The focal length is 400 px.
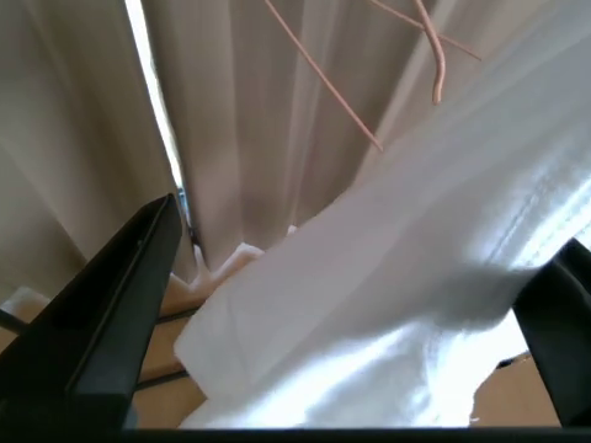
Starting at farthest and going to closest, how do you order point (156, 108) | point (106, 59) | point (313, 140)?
point (313, 140) → point (156, 108) → point (106, 59)

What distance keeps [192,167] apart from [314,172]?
13.25 inches

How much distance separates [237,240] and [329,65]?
0.609 m

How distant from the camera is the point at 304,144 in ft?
2.750

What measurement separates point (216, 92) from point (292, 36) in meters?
0.156

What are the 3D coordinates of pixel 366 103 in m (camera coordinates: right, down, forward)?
(0.131, -0.218, 0.746)

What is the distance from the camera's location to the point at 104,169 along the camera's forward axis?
2.428ft

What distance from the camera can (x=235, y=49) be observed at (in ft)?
1.911

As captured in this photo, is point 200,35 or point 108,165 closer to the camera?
point 200,35

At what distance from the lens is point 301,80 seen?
2.067 feet

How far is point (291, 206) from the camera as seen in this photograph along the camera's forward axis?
3.457 feet

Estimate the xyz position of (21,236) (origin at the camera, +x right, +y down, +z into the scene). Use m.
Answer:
(-0.535, 0.030, 0.788)

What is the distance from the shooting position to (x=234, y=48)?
581 mm

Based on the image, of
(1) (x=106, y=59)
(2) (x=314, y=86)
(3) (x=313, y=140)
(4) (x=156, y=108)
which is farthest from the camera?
(3) (x=313, y=140)

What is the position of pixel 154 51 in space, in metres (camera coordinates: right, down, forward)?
(-0.178, -0.216, 0.509)

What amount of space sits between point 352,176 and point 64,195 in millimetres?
593

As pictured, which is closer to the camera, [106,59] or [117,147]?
[106,59]

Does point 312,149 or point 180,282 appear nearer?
point 312,149

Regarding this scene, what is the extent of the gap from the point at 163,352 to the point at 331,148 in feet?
2.410

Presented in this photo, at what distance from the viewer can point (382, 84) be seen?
0.700 m

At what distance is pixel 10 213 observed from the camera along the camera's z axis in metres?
0.721

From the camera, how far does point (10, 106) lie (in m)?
0.533

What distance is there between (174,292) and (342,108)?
0.769m
